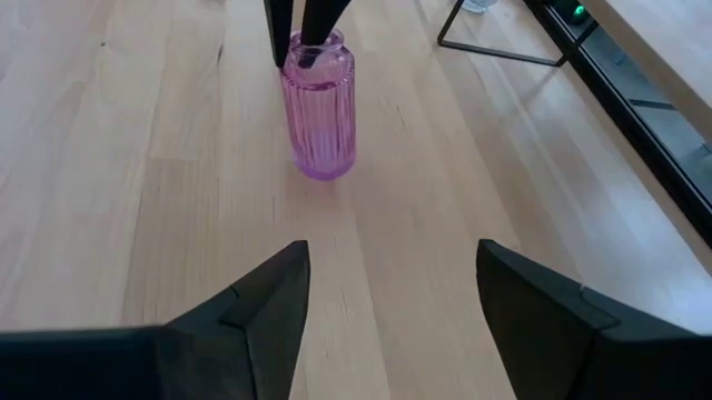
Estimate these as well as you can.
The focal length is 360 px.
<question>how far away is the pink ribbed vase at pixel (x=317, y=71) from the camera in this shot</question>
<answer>approx. 198 millimeters</answer>
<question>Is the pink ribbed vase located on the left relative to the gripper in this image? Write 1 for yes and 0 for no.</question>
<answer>1</answer>
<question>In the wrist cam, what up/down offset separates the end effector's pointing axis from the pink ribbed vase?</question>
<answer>up by 52 millimeters</answer>
